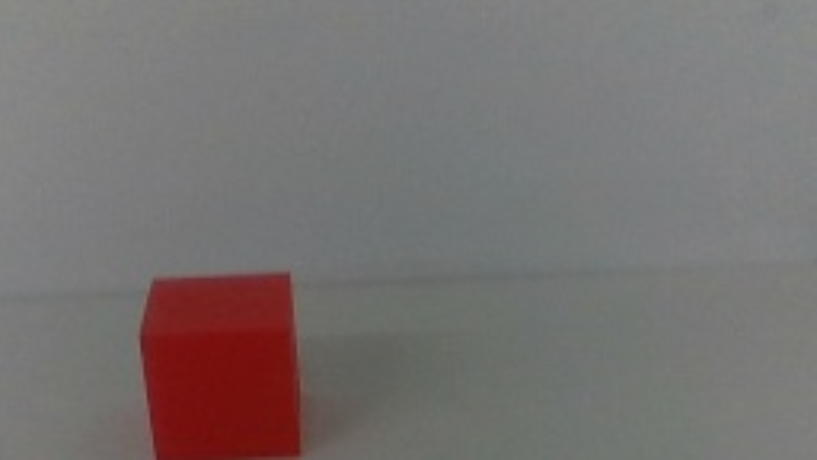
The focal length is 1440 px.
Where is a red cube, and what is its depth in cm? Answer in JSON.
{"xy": [218, 317], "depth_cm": 49.7}
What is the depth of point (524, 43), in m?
0.603
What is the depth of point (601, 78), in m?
0.611
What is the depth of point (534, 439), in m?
0.520
